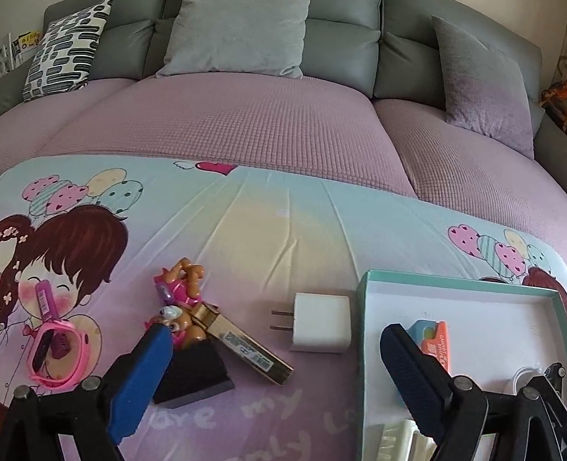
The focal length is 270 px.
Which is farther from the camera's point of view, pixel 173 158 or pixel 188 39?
pixel 188 39

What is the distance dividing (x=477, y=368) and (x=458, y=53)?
2.769 ft

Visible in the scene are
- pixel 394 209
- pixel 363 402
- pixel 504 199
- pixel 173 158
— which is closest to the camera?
pixel 363 402

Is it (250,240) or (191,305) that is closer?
(191,305)

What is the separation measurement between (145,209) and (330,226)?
198 mm

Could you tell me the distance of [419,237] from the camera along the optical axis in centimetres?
28.4

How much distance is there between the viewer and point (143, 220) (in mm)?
257

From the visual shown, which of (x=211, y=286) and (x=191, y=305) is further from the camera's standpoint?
(x=211, y=286)

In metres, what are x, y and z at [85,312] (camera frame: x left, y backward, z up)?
(0.170, -0.183, -0.067)

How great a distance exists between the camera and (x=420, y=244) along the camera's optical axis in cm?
27.6

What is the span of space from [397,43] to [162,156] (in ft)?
2.677

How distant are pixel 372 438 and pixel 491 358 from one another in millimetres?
145

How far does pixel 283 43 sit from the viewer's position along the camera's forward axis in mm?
611

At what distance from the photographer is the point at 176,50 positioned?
59.7 centimetres

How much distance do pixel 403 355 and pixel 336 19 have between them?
0.960 meters

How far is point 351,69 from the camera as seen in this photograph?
73.0 cm

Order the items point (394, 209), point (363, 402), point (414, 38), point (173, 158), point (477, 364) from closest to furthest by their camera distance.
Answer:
point (363, 402) → point (477, 364) → point (394, 209) → point (173, 158) → point (414, 38)

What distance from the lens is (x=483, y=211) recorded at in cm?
38.3

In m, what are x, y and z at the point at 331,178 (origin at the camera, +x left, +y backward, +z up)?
(-0.069, -0.383, 0.075)

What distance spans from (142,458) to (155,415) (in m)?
0.035

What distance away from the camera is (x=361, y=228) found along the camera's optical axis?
0.282 metres

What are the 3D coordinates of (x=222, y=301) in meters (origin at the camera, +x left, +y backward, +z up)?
(0.049, -0.210, -0.056)

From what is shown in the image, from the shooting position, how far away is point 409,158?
489 millimetres
